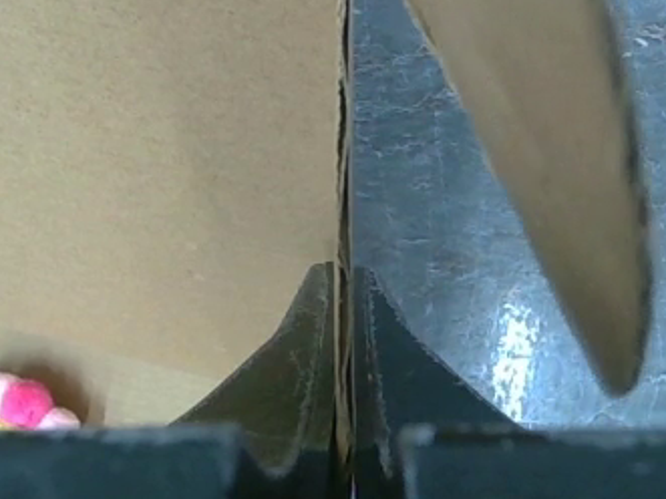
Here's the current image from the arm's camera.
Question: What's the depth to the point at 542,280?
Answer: Its depth is about 29.2 centimeters.

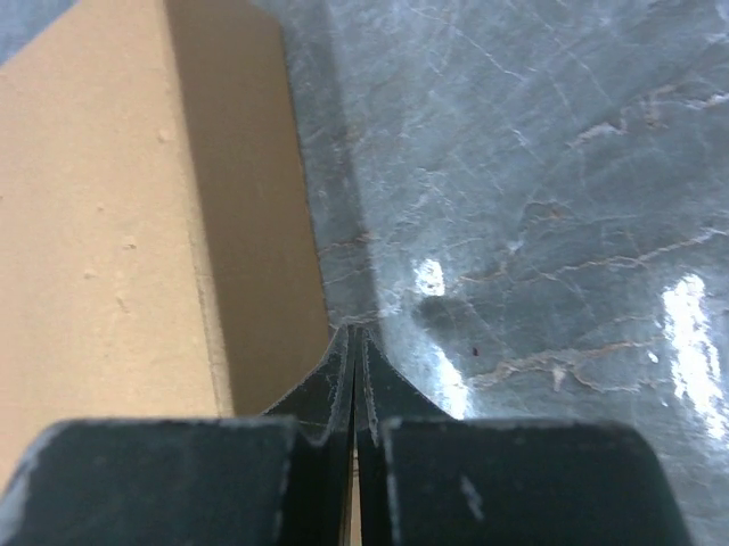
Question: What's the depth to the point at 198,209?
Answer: Its depth is about 14.3 centimeters.

